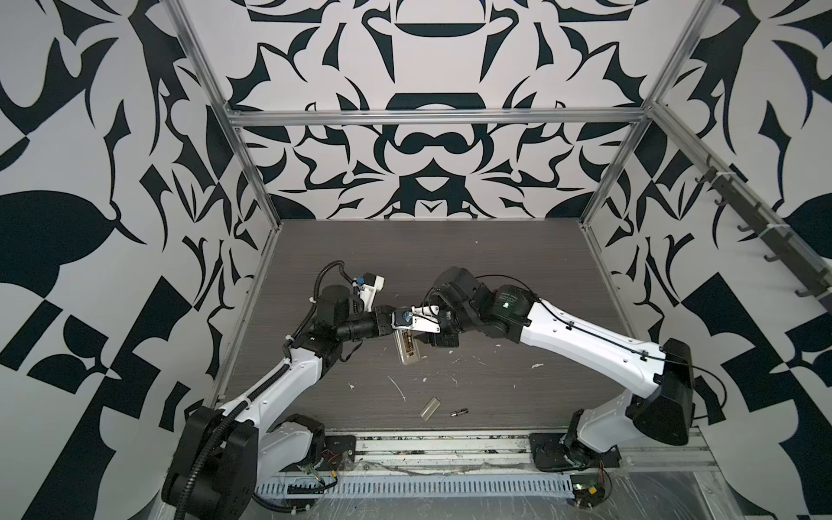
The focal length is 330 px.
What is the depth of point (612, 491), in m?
0.705
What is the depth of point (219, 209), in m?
0.940
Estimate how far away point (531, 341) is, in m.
0.504
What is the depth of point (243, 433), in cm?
41.4
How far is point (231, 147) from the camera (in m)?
0.996
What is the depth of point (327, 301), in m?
0.635
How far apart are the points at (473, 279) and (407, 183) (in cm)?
66.8
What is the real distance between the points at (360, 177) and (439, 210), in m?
0.315
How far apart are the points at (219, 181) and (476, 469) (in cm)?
100.1
